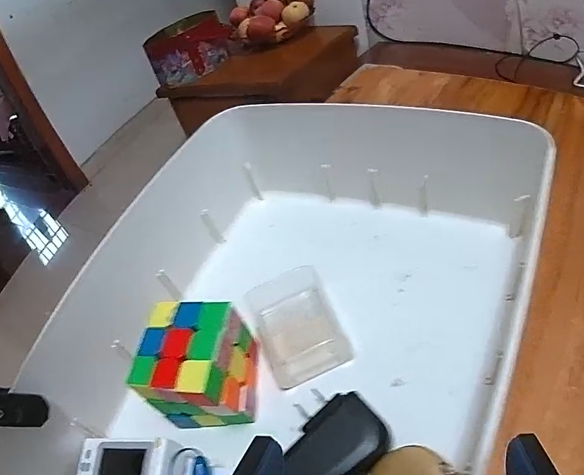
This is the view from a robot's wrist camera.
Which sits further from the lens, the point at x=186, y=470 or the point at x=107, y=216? The point at x=107, y=216.
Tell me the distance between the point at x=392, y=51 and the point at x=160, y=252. Around 1.23 m.
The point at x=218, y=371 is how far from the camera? Around 0.22 m.
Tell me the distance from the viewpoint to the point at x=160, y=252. Around 0.31 m.
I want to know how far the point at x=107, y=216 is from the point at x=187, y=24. Around 0.93 m.
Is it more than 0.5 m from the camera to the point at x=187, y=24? Yes.
